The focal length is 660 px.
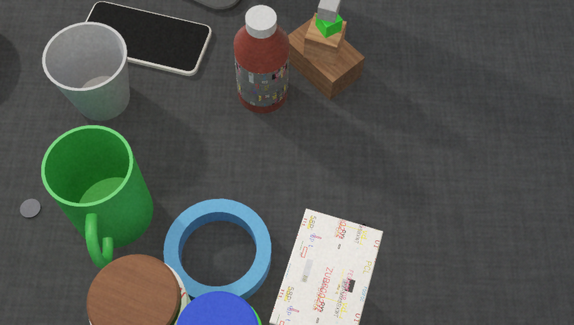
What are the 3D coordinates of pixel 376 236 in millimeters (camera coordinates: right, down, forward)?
(67, 56, 496)

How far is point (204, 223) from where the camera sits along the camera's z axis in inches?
26.41

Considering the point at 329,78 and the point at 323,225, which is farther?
the point at 329,78

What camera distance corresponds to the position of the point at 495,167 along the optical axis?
2.320 feet

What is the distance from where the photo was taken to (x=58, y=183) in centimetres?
61.2

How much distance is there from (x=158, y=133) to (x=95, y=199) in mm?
100

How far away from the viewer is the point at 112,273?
529mm

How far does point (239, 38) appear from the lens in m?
0.649

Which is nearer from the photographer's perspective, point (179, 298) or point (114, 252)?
point (179, 298)

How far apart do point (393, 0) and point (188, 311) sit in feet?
1.588

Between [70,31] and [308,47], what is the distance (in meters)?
0.250

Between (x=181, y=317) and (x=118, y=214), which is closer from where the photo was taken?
(x=181, y=317)

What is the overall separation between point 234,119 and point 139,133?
0.105 m

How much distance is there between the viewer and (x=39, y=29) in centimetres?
77.6

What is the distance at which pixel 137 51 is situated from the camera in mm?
755

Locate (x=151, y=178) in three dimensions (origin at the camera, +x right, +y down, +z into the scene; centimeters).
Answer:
(-14.4, 1.7, 69.3)

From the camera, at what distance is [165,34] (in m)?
0.766
